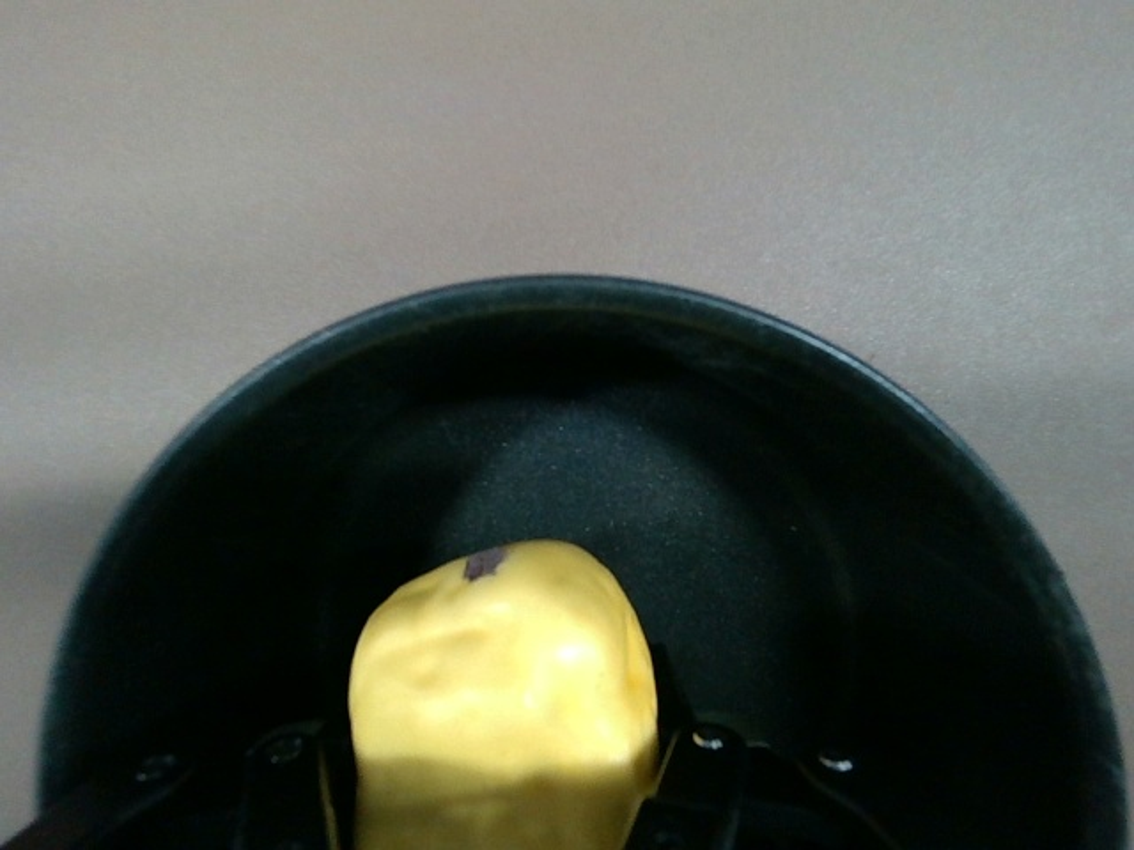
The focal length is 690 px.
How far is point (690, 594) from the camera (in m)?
0.184
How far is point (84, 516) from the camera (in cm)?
19.8
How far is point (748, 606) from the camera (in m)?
0.183
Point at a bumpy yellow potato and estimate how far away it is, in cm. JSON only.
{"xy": [505, 698], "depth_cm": 10.8}
